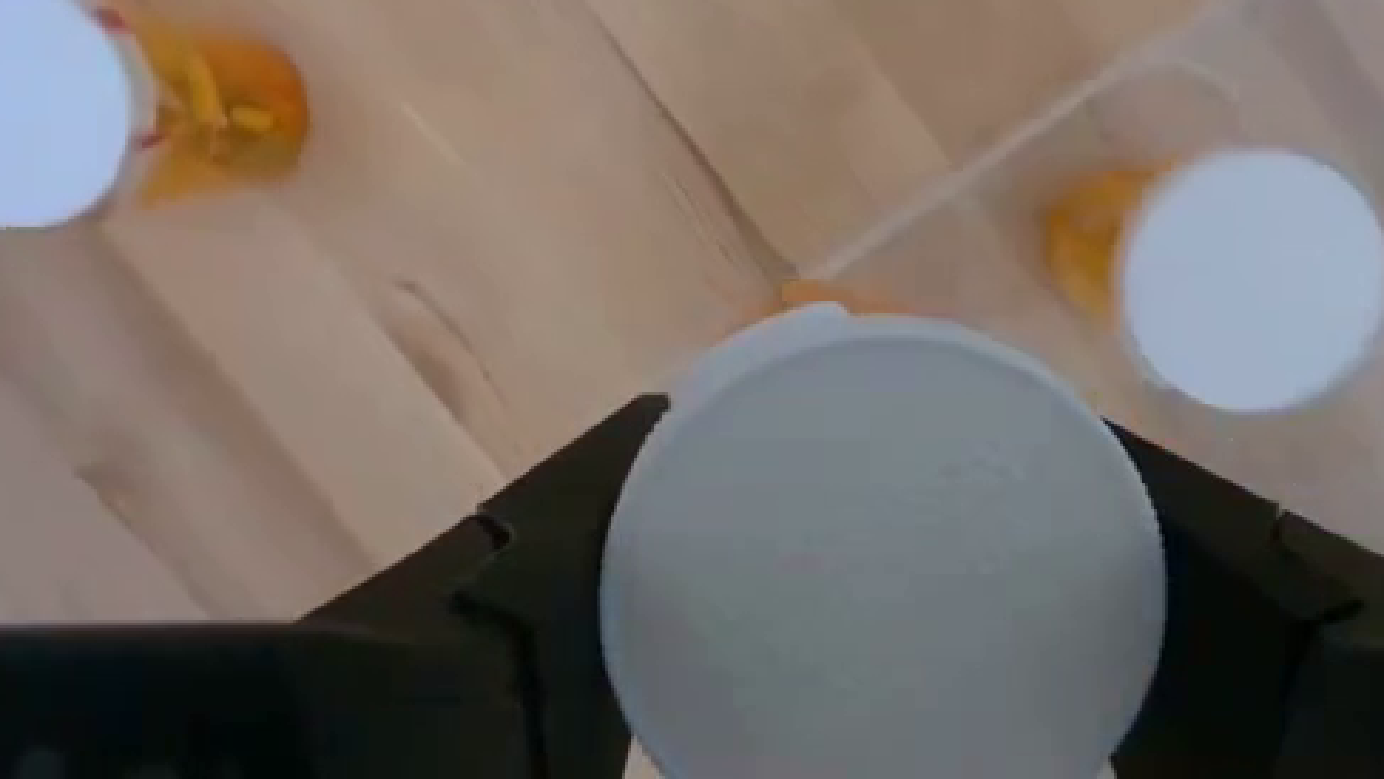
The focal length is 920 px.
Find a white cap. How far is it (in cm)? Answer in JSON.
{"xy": [1254, 254], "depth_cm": 14.9}
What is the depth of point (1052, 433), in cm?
6.9
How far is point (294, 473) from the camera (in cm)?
23.8
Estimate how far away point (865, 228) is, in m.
0.224
